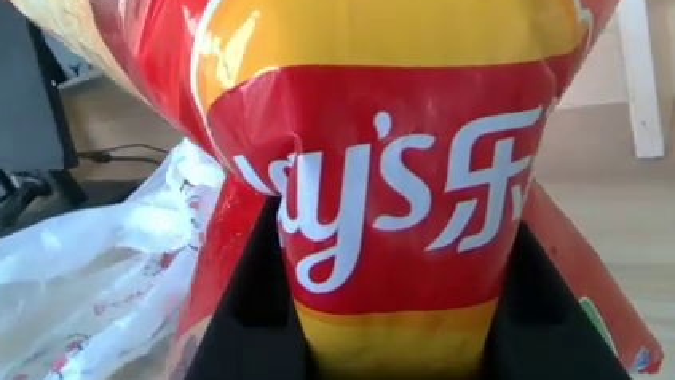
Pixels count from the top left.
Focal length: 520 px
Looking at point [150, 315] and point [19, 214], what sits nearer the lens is point [150, 315].
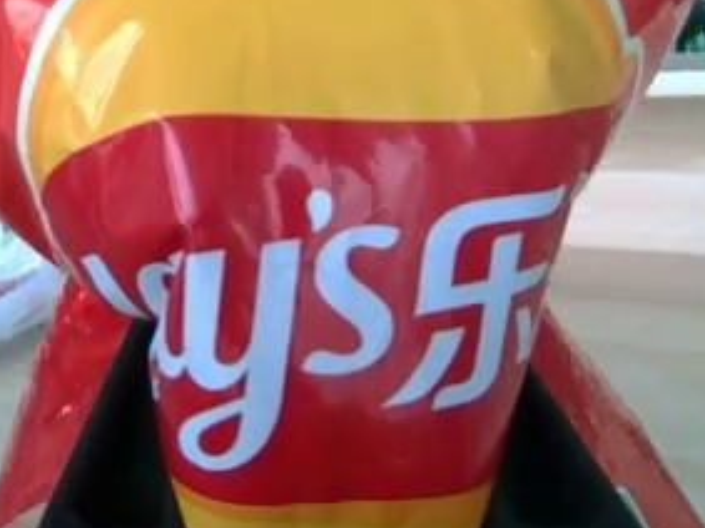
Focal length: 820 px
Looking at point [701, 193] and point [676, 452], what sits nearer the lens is point [676, 452].
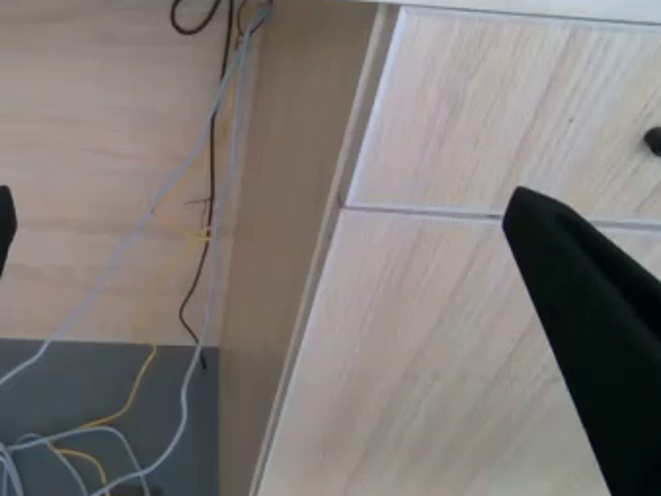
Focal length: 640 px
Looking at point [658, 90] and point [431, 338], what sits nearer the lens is point [658, 90].
